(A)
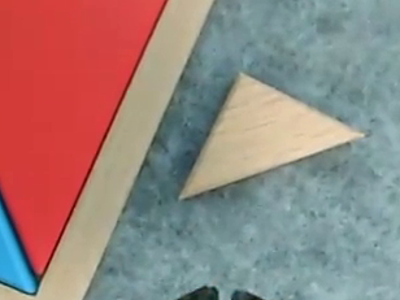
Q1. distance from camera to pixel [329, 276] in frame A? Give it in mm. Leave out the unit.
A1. 148

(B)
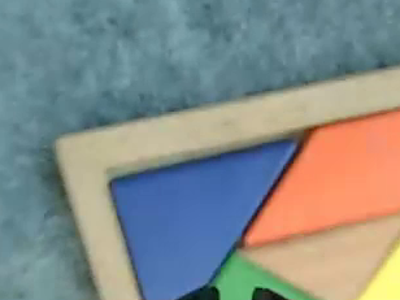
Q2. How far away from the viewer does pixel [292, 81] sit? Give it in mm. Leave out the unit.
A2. 147

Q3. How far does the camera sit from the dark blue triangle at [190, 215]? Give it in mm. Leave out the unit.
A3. 146

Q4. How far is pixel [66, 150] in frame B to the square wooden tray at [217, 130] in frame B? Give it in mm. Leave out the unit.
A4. 36

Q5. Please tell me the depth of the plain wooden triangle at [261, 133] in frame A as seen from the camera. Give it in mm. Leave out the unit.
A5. 141

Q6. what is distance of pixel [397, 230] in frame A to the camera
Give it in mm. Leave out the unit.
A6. 148

